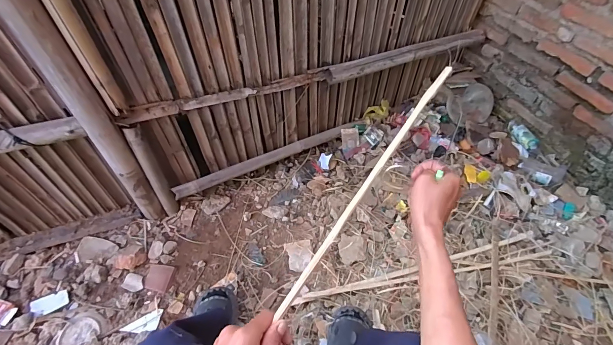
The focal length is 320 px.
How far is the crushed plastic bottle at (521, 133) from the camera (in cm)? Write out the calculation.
Opposite edges: (508, 122), (536, 148)
Physical size ≈ 15.9 cm
Apparent size = sqrt((536 - 508)^2 + (148 - 122)^2) = 38 px
Depth = focal length * physical size / apparent size = 320 * 15.9 / 38 = 133.9 cm
